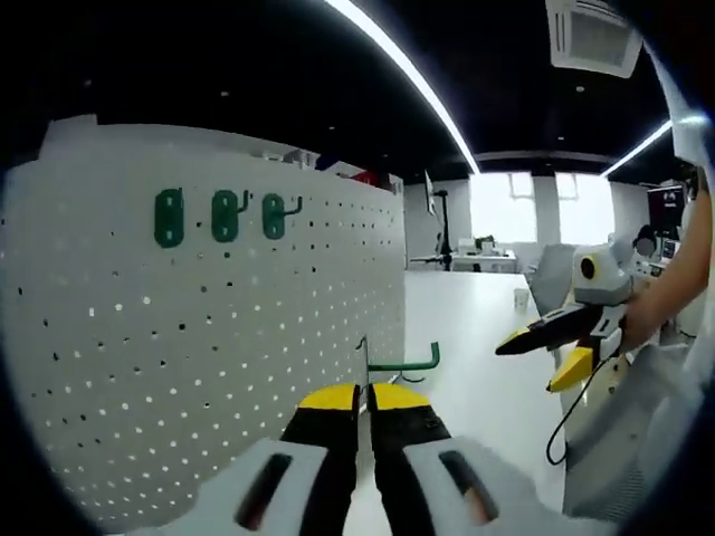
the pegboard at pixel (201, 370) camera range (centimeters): 15
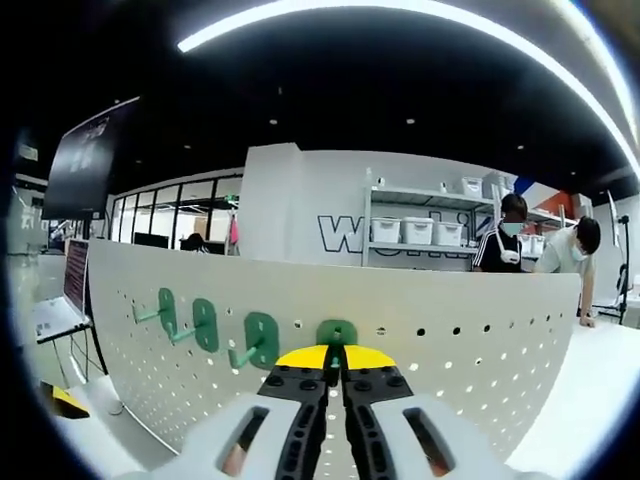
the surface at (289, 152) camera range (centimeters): 269
